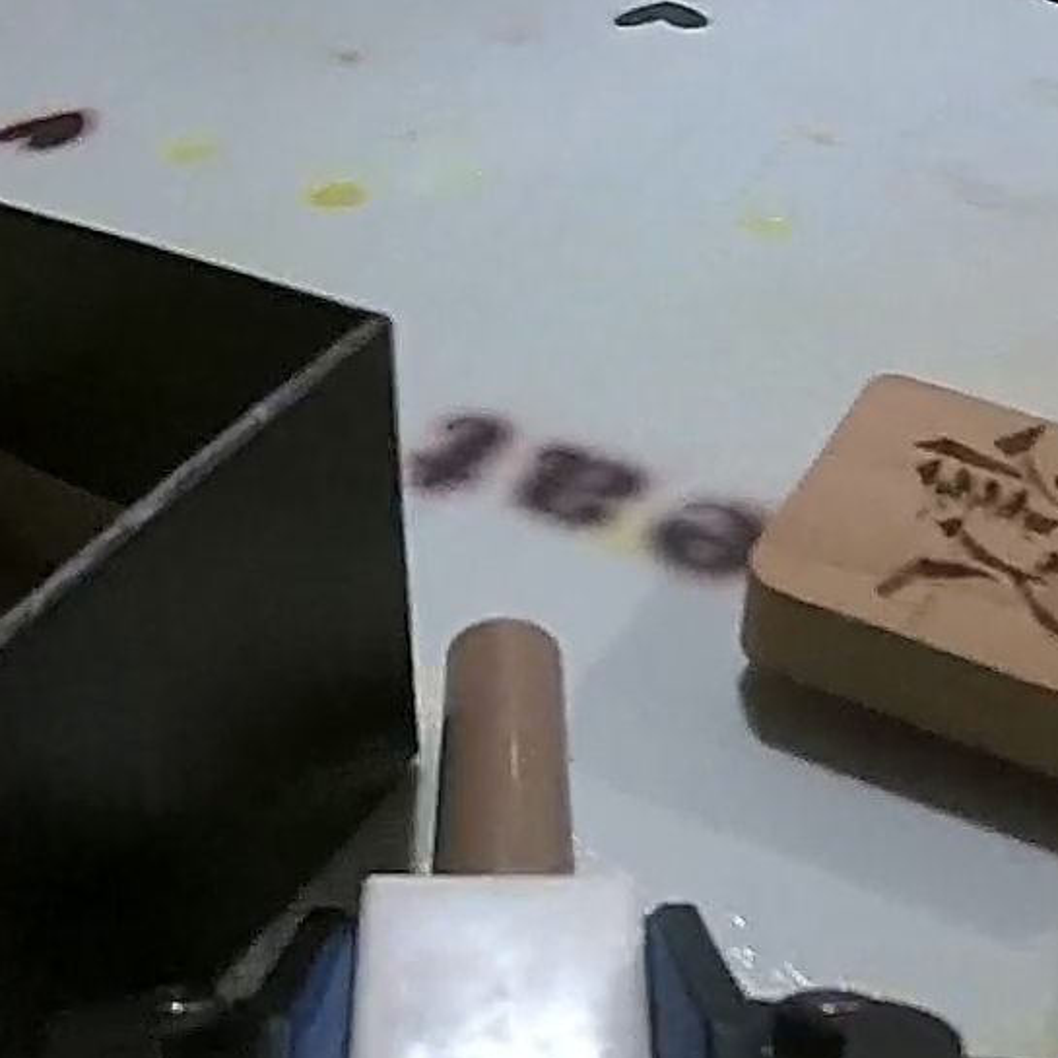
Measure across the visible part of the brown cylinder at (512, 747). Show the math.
True span: about 1.5 cm
Edges: (441, 747), (567, 747)
Span in the image = 567 - 441 = 126 px
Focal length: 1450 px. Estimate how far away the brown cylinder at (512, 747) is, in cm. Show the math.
Depth = focal length * true span / span in the image = 1450 * 1.5 / 126 = 17.3 cm
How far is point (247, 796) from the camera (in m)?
0.159
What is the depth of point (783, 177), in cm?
34.4
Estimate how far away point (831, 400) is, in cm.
26.8
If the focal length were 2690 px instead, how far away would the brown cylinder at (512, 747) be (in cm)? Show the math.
Depth = focal length * true span / span in the image = 2690 * 1.5 / 126 = 32.0 cm
